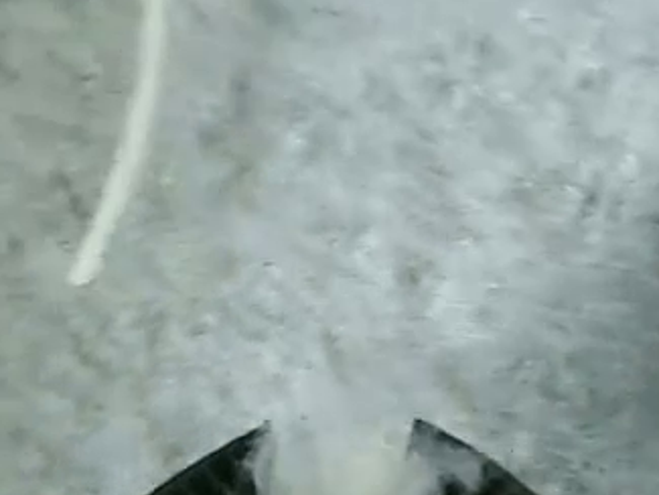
The distance from the camera to pixel (390,274) is 169mm.
From where the picture was taken, pixel (497,67) is about 155mm away.
Looking through the camera, pixel (209,481) is about 116mm away.
The range from the camera to pixel (637,140) is 154mm.
Seen from the camera, pixel (124,23) lies at a depth of 165mm.
